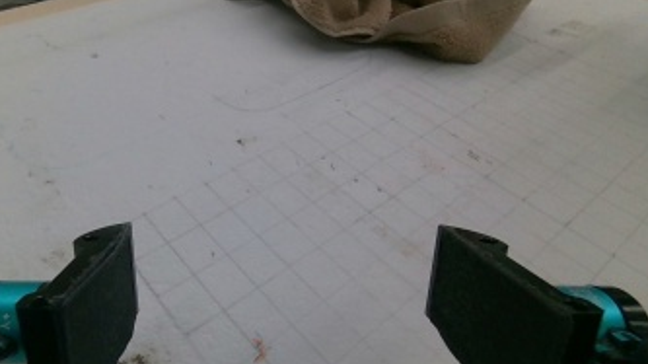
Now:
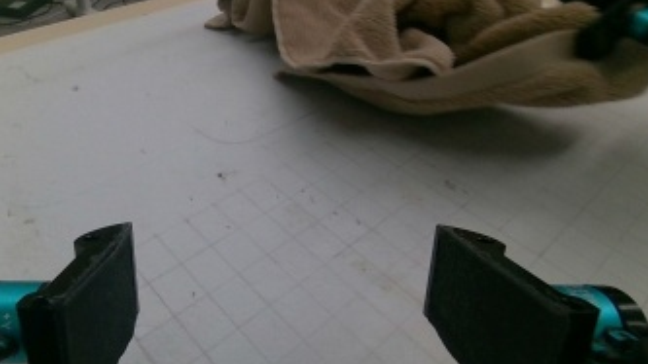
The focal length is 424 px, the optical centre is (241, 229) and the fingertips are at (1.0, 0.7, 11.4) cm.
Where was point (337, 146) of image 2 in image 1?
[358, 116]
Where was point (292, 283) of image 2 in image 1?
[312, 246]
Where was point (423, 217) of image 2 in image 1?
[445, 185]
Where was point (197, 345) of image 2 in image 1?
[216, 303]
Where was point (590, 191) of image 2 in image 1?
[620, 164]
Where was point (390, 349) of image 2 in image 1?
[410, 311]
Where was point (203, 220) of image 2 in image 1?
[222, 184]
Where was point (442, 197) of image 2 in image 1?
[465, 167]
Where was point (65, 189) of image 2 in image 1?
[84, 152]
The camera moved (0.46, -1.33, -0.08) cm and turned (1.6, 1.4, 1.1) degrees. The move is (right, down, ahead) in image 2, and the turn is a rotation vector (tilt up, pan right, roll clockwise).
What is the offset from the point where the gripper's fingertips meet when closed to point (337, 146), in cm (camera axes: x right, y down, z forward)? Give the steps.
In image 1: (358, 116)
Lens distortion: small
With the camera's turn undone = (358, 116) rotated by (-1.6, -1.4, -1.1) degrees = (344, 127)
Parallax in y = 127 - 146 = -19 px
Pixels from centre = 127 - 229 = -102 px
Depth = (focal length · move down - pixels from centre · move ahead) / parallax = (424 · (-1.33) - (-102) · (-0.08)) / (-19) = (-563.92 - 8.16) / (-19) = -572.08 / (-19) = 30.1 cm
Right of the camera = (x - centre x) · depth / focal length = (337 - 241) · 30.1 / 424 = 6.8 cm
Down from the camera = (y - centre y) · depth / focal length = (146 - 229) · 30.1 / 424 = -5.9 cm
Offset = (right, down, depth) - fingertips = (6.8, -5.9, 30.1) - (1.0, 0.7, 11.4) = (5.8, -6.6, 18.7) cm
Is that point where the fingertips would close? no
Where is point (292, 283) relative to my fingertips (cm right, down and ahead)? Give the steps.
In image 1: (312, 246)
Lens distortion: small
With the camera's turn undone = (312, 246) rotated by (-1.6, -1.4, -1.1) degrees = (302, 257)
Parallax in y = 257 - 283 = -26 px
Pixels from centre = 257 - 229 = 28 px
Depth = (focal length · move down - pixels from centre · move ahead) / parallax = (424 · (-1.33) - 28 · (-0.08)) / (-26) = (-563.92 - (-2.24)) / (-26) = -561.68 / (-26) = 21.6 cm
Right of the camera = (x - centre x) · depth / focal length = (292 - 241) · 21.6 / 424 = 2.6 cm
Down from the camera = (y - centre y) · depth / focal length = (283 - 229) · 21.6 / 424 = 2.8 cm
Offset = (right, down, depth) - fingertips = (2.6, 2.8, 21.6) - (1.0, 0.7, 11.4) = (1.6, 2.1, 10.2) cm
Is that point where the fingertips would close? no
